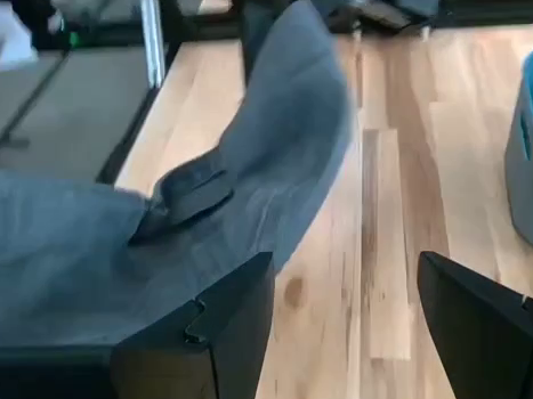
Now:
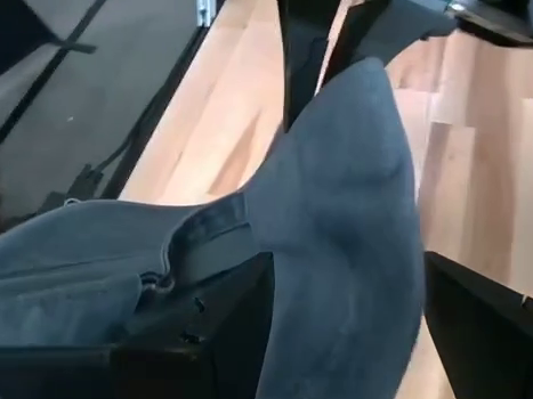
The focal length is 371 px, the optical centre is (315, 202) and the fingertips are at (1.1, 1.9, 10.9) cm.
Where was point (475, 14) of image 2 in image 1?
[365, 7]
